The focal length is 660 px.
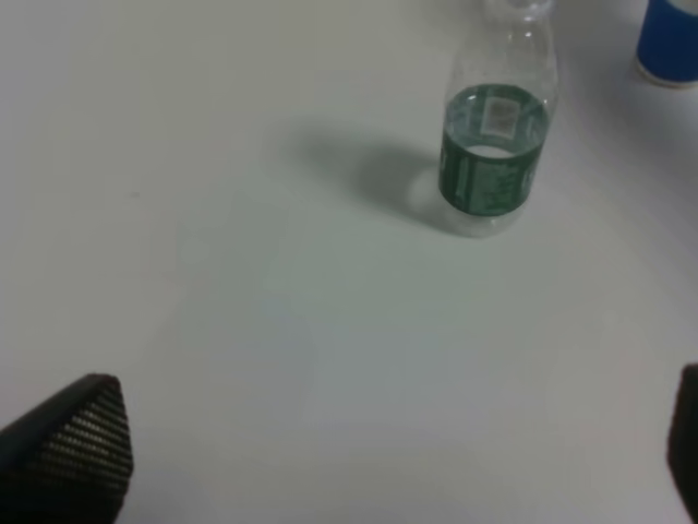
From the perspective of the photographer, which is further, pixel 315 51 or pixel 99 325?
pixel 315 51

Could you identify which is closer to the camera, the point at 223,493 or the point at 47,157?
the point at 223,493

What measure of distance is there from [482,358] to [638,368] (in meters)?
0.084

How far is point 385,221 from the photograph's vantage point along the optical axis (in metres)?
0.426

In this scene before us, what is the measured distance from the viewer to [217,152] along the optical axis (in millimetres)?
466

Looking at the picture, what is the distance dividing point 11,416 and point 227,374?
11.1 centimetres

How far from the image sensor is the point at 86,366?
0.365m

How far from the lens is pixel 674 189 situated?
0.437 metres

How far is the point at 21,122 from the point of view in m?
0.488

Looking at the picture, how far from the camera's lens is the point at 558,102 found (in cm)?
49.9

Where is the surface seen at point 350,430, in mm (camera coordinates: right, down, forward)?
(-2, 85, 342)

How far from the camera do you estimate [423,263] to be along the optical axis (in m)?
0.406

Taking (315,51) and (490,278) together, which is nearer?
(490,278)

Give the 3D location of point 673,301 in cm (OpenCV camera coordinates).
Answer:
(18.5, 2.1, 38.7)

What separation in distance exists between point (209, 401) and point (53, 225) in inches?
6.70

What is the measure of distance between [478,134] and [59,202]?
0.906 feet

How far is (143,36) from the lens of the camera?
546 millimetres

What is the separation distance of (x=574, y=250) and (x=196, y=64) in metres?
0.319

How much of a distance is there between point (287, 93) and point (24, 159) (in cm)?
19.1

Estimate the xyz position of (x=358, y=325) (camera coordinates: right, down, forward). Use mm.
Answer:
(2, 34, 380)

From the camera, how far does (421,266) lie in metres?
0.405
